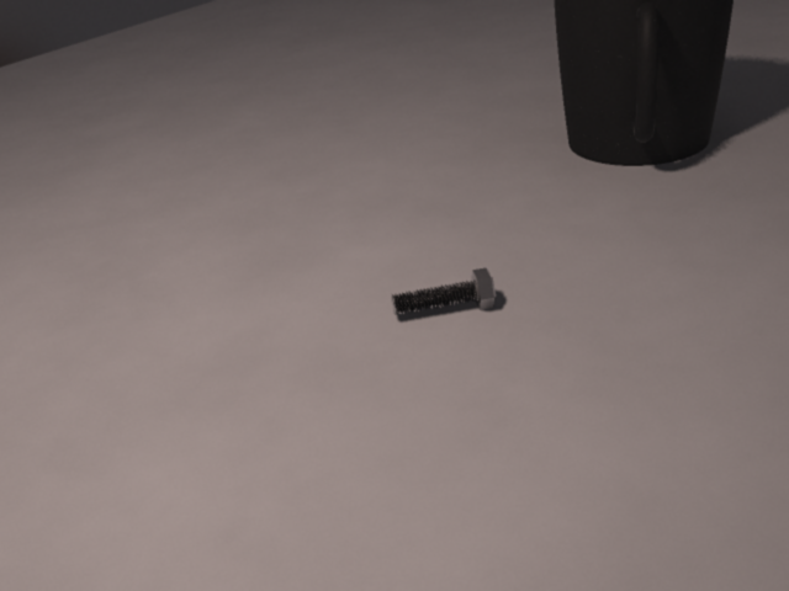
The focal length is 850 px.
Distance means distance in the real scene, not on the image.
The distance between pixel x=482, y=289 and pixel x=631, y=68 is 17.0 cm.
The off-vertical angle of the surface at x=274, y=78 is 90 degrees.
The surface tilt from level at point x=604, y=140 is 84 degrees.
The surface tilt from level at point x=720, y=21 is 86 degrees.
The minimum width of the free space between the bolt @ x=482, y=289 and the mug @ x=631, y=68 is 13.2 cm.
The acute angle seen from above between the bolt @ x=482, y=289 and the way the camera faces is 85 degrees.
